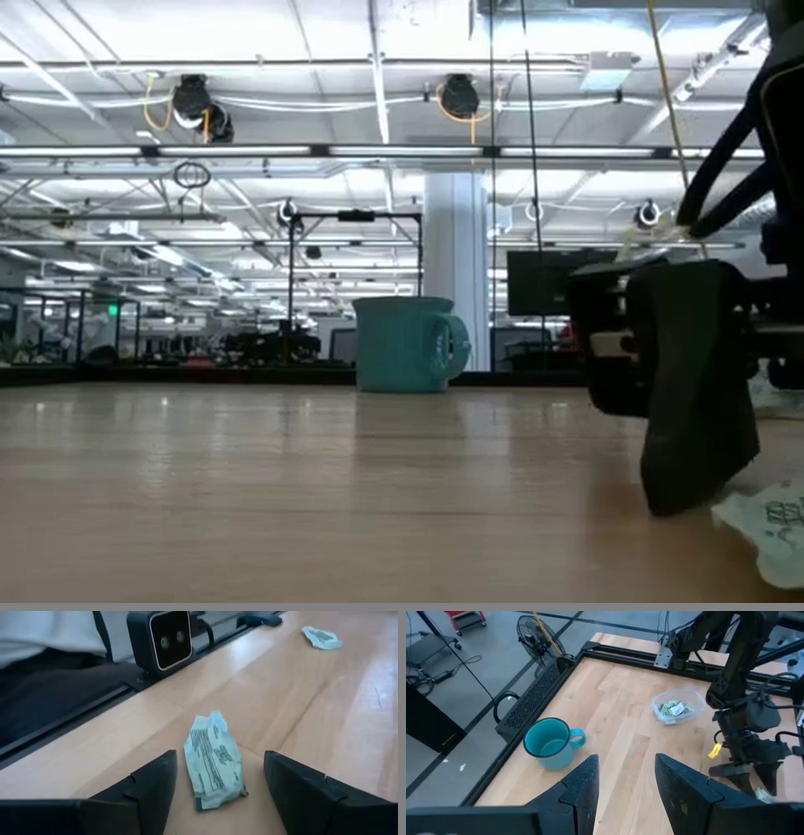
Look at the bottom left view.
Q1. What's the actual width across the pale green sachet seen at (212, 762) (cm)?
A1. about 2.9 centimeters

